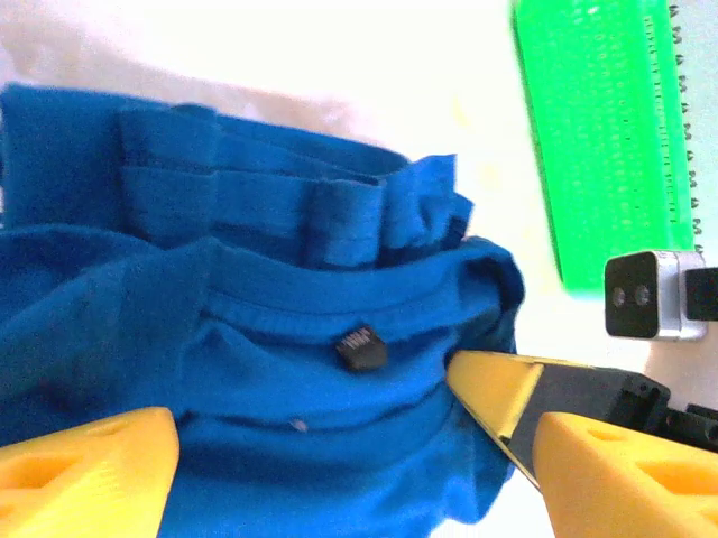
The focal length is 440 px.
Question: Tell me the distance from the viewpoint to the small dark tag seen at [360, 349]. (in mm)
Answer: 143

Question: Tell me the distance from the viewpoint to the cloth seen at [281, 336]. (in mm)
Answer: 128

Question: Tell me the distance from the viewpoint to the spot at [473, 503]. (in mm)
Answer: 187

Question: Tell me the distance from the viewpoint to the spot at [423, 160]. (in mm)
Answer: 164

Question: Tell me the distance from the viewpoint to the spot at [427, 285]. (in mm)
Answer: 170

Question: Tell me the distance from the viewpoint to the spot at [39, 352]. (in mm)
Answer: 89

